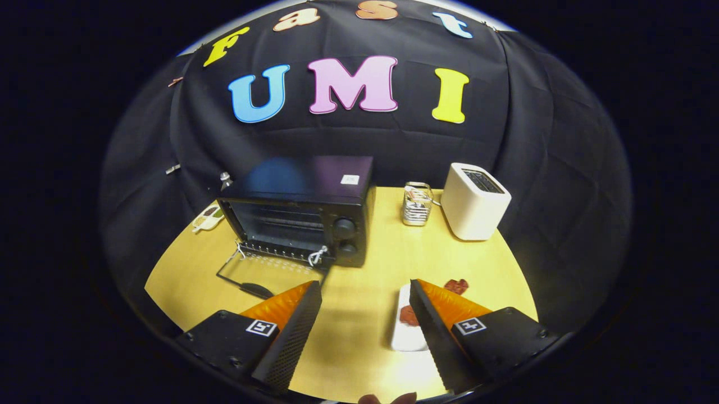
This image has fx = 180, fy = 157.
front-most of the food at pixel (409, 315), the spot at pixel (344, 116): The food at pixel (409, 315).
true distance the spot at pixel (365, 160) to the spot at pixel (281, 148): 51.1 cm.
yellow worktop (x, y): (359, 337)
